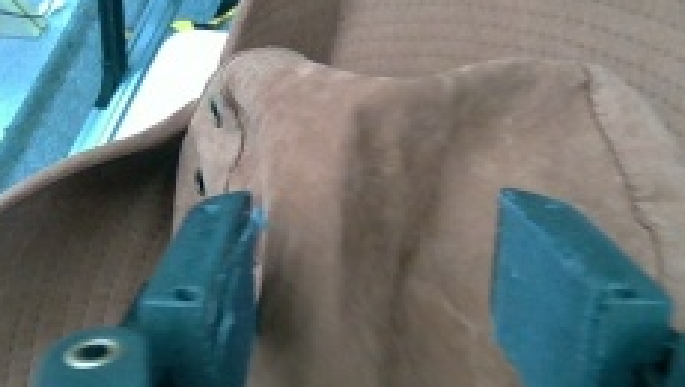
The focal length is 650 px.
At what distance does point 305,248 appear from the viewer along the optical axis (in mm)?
107

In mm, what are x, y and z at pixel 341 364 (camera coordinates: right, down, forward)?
(0, 27, 100)

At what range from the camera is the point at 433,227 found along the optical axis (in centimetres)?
12.8

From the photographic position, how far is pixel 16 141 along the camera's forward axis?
140.2 centimetres

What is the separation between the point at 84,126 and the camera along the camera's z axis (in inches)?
54.30

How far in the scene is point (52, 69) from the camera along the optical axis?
4.845 ft

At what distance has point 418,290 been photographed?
0.397 ft

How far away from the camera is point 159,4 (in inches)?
58.27

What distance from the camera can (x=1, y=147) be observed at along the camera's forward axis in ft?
4.608

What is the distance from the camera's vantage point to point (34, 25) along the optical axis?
150.6 cm
